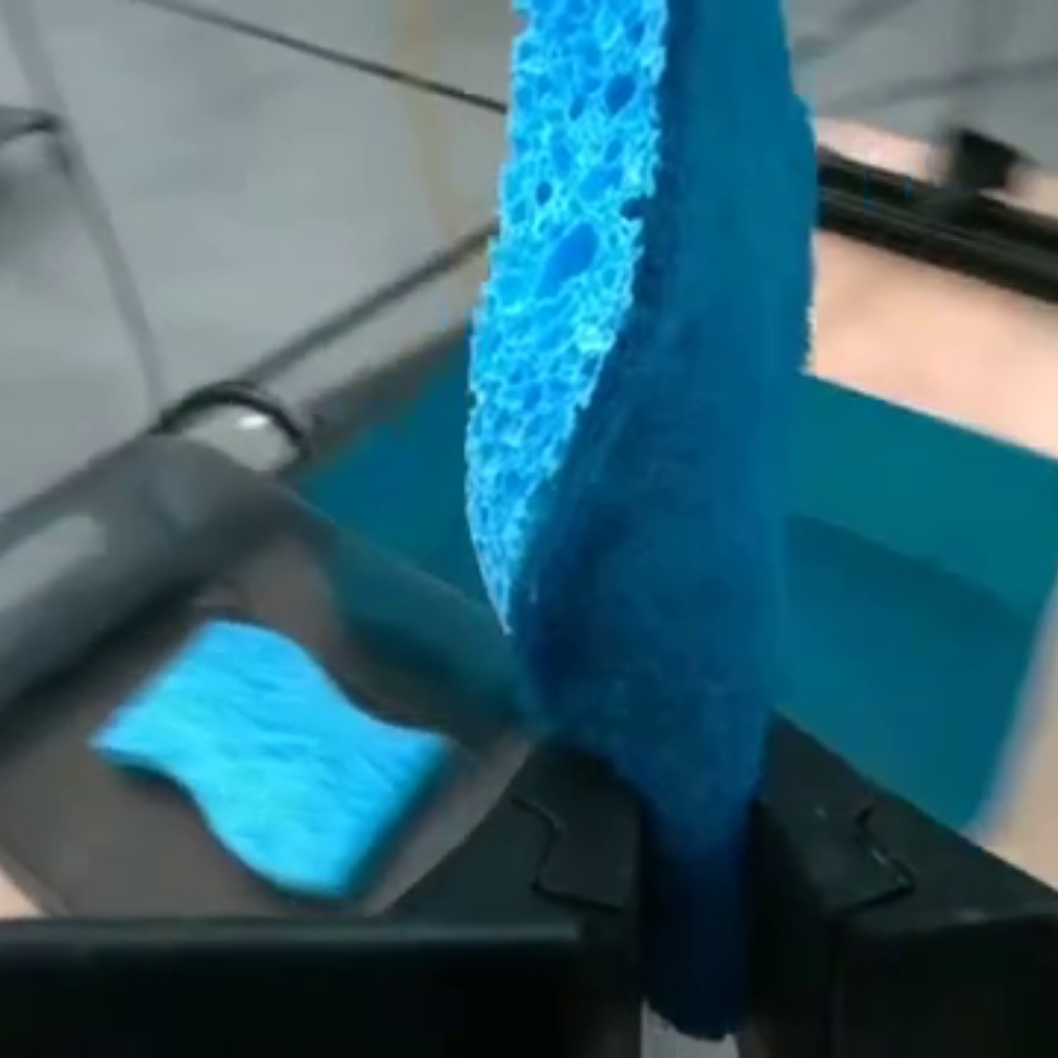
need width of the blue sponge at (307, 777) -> ~6.3 centimeters.
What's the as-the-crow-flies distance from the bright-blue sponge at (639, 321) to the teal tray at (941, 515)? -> ~35.6 centimeters.
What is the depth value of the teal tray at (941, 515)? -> ~39.9 centimeters.
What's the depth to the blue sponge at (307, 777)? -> ~31.3 centimeters.
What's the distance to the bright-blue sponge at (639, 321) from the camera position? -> ~7.7 centimeters.
